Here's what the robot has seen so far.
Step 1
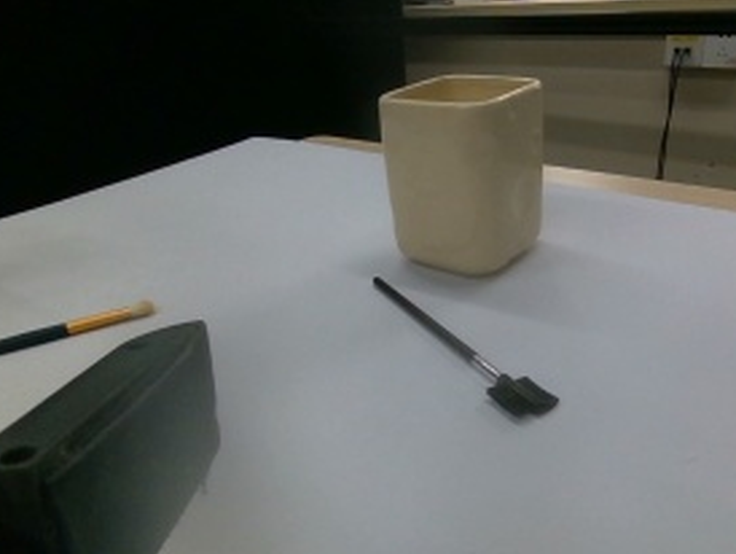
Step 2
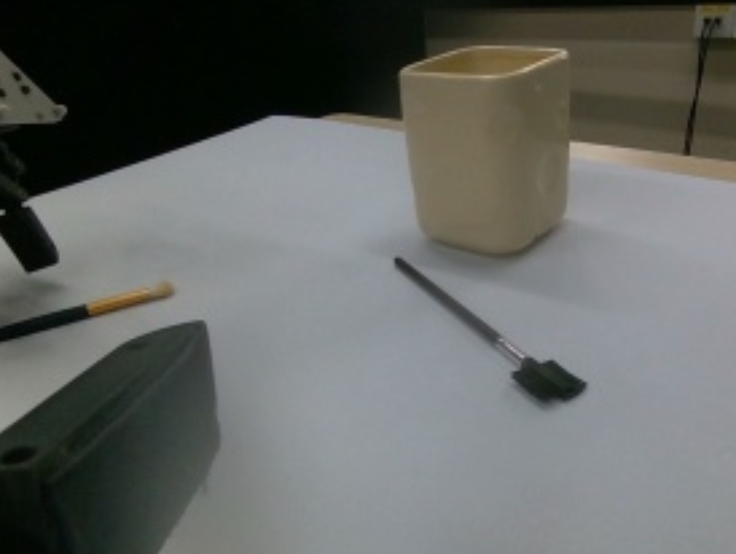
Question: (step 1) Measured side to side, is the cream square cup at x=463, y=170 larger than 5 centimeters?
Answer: Yes

